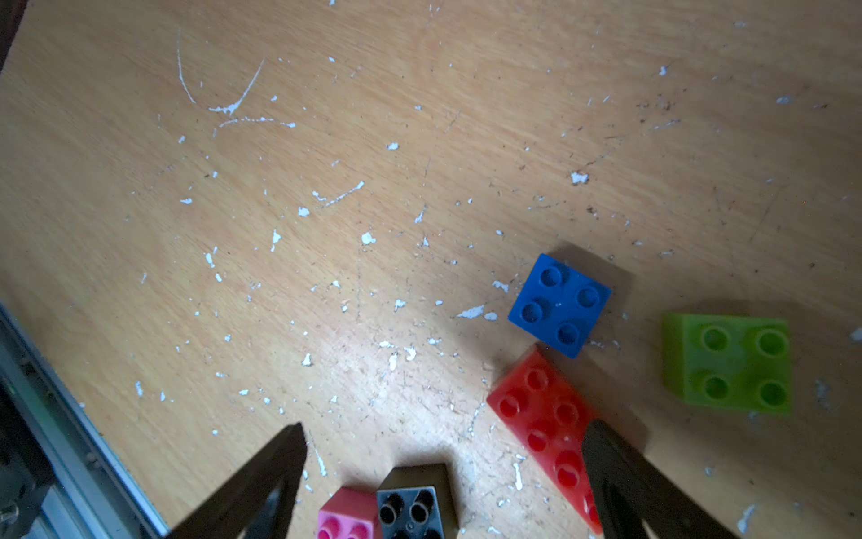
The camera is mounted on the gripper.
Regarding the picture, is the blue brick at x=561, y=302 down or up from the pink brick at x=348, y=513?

up

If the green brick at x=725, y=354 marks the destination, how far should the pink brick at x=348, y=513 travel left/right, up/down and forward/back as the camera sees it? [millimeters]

150 right, 85 up, 40 back

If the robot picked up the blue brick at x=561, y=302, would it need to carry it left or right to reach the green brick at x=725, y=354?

right

